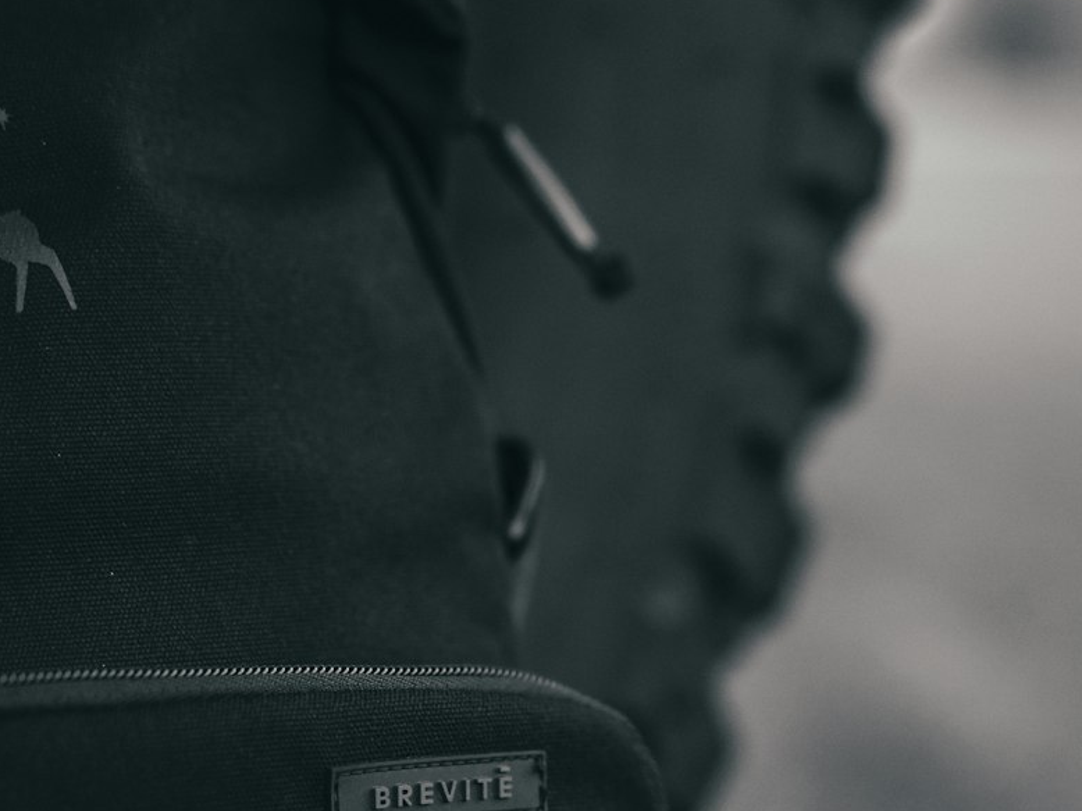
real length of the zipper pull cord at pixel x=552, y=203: 50 millimeters
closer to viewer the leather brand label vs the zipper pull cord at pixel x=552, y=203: the leather brand label
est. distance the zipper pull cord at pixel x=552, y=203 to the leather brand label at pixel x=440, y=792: 171 millimeters
